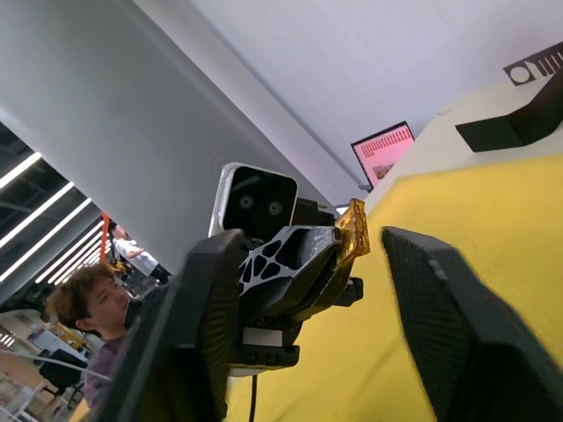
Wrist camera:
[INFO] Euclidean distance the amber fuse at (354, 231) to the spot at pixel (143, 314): 6.2 centimeters
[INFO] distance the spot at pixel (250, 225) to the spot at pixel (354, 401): 23.2 centimeters
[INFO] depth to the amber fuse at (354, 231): 10.3 centimeters
